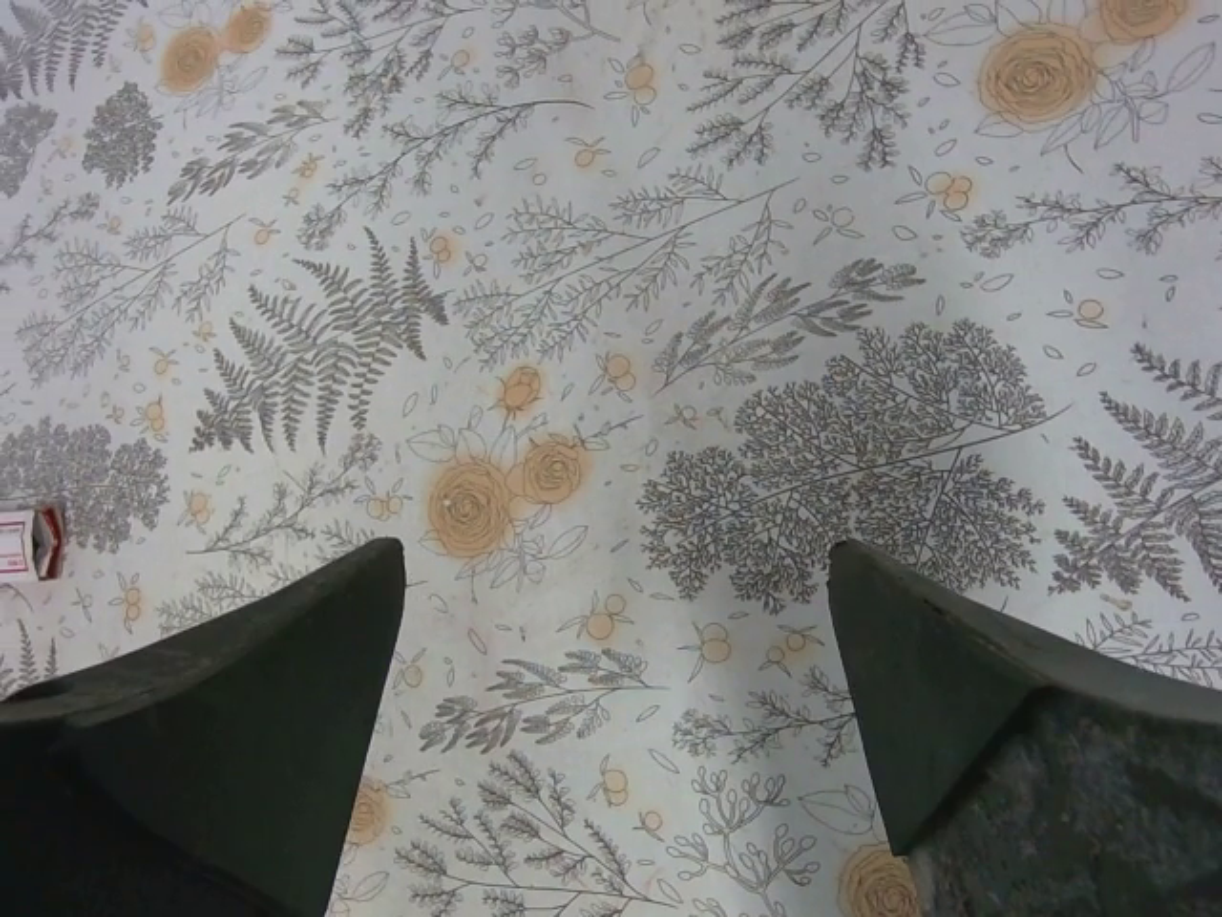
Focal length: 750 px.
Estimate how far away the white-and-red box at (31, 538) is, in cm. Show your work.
Physical size ≈ 3.7 cm
Endpoints: (31, 509), (31, 579)
Size in the image = 579 - 509 = 70 px
Depth = focal length × physical size / size in the image = 750 × 3.7 / 70 = 39.6 cm
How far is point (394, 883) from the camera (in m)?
0.315
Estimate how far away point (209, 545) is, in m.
0.367
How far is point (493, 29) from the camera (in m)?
0.353
